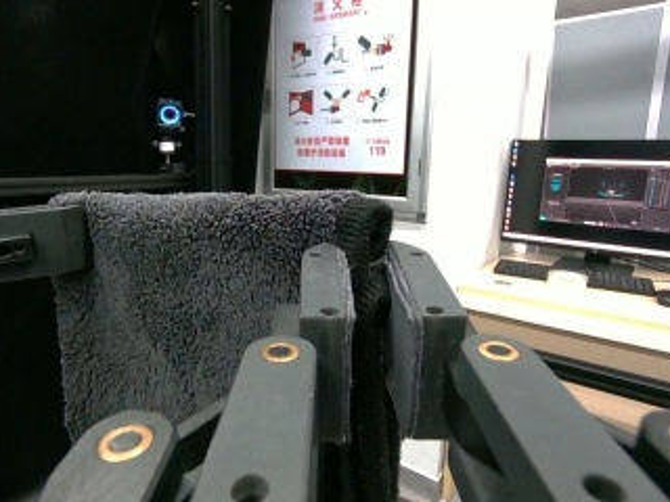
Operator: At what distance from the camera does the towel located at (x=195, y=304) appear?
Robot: Measured from the camera, the towel located at (x=195, y=304) is 14.4 cm away.
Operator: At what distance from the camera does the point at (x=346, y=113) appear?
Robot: Measured from the camera, the point at (x=346, y=113) is 142.4 cm away.
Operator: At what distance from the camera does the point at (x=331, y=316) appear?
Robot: Measured from the camera, the point at (x=331, y=316) is 7.6 cm away.
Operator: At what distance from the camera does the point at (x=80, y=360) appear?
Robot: Measured from the camera, the point at (x=80, y=360) is 18.4 cm away.
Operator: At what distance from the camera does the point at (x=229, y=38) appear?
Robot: Measured from the camera, the point at (x=229, y=38) is 135.0 cm away.
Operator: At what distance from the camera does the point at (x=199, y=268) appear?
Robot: Measured from the camera, the point at (x=199, y=268) is 13.9 cm away.
